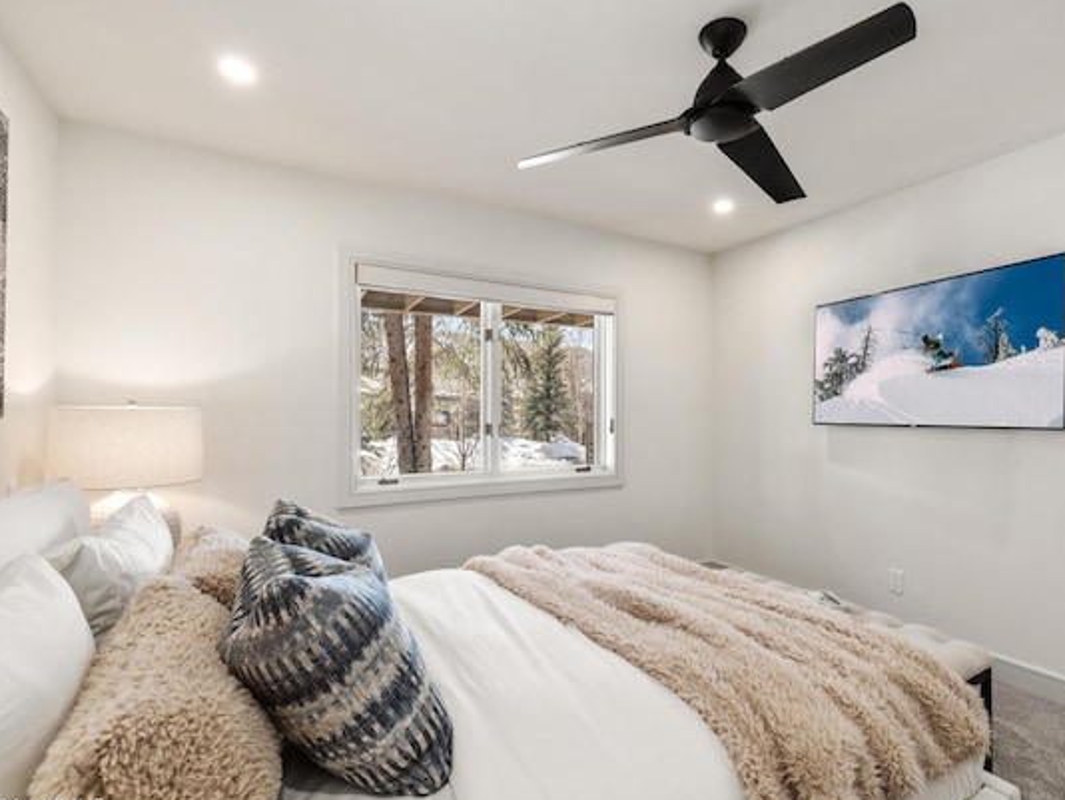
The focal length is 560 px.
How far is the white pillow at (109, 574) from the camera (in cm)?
116.0
